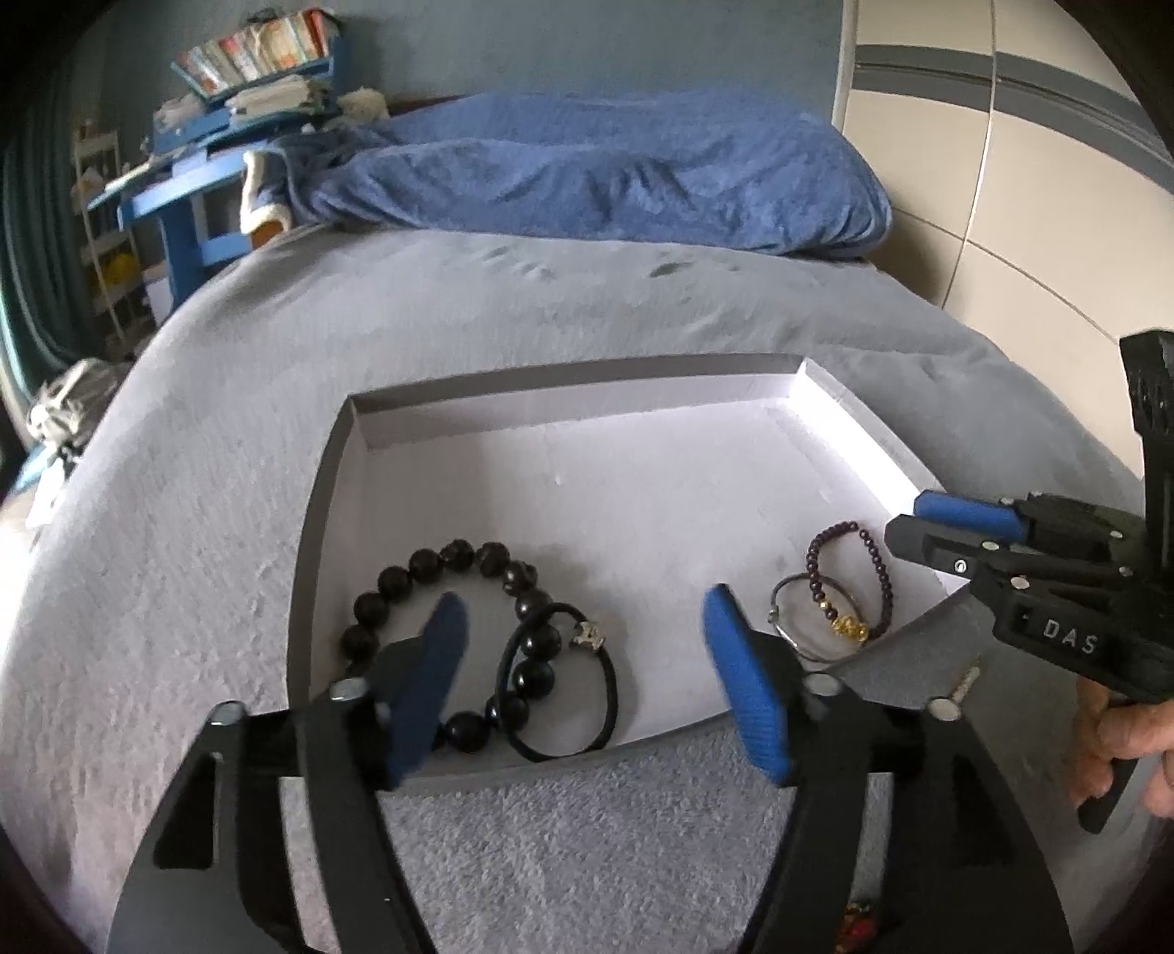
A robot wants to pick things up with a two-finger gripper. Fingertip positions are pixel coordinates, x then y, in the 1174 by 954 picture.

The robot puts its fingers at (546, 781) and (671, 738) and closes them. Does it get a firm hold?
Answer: No

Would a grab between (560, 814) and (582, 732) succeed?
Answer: Yes

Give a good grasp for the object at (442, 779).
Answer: [[586, 729], [610, 800]]

